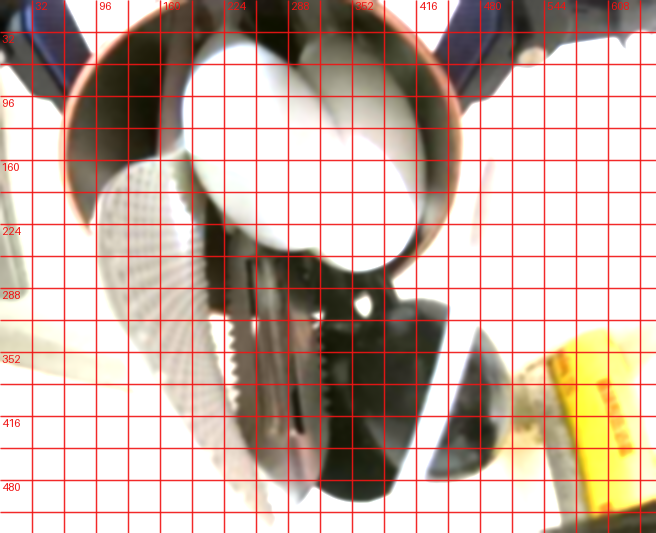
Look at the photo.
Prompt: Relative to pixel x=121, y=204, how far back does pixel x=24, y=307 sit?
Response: 0.206 metres

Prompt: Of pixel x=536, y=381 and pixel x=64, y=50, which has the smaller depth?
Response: pixel x=64, y=50

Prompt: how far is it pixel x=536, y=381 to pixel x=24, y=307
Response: 0.519 metres

